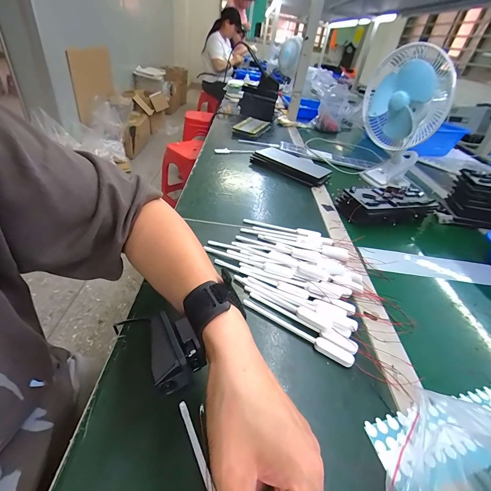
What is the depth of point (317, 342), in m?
0.33
